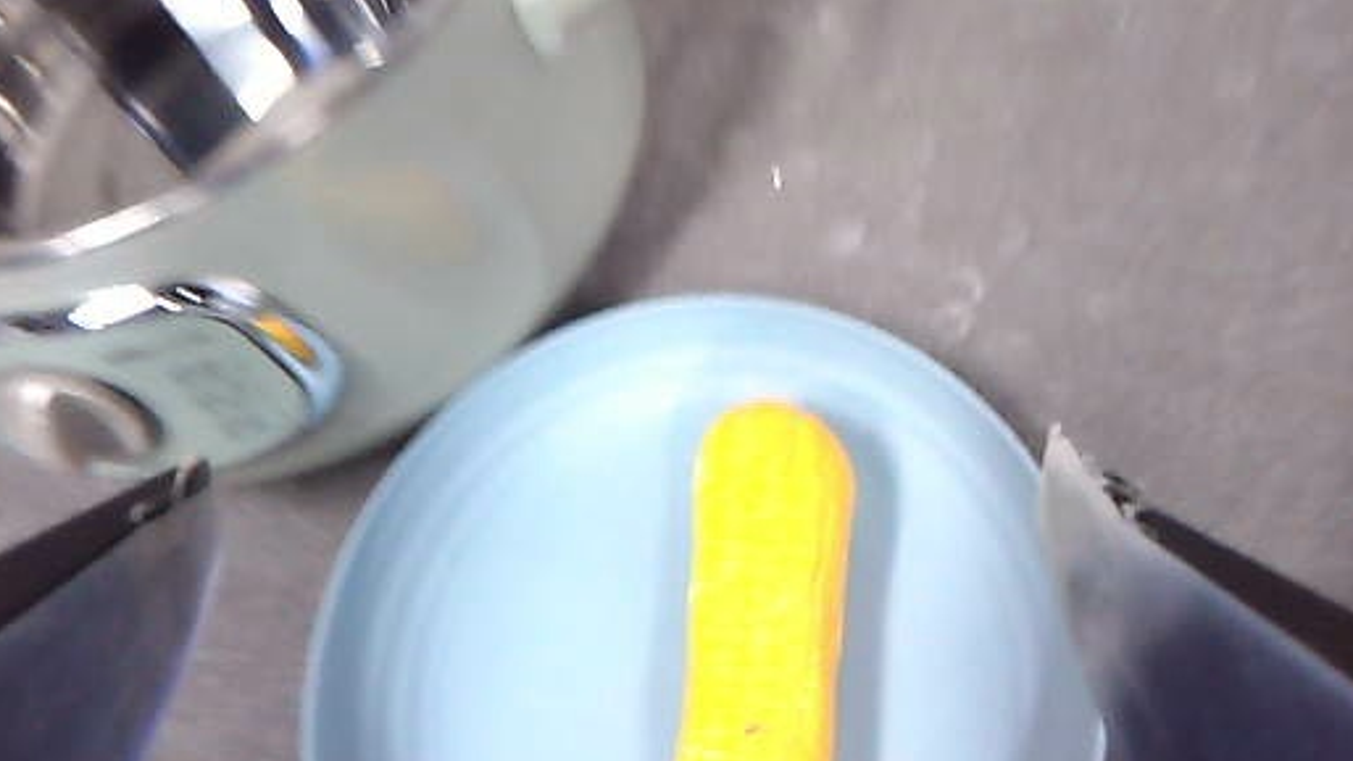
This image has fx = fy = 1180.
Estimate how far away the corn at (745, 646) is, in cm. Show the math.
True size ≈ 3.6 cm
Opposite edges: (688, 642), (840, 654)
Size in pixels = sqrt((840 - 688)^2 + (654 - 642)^2) = 152 px
Distance = focal length * true size / size in pixels = 1180 * 3.6 / 152 = 27.9 cm
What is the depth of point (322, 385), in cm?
31.3
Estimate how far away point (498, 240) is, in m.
0.328
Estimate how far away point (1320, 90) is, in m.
0.367
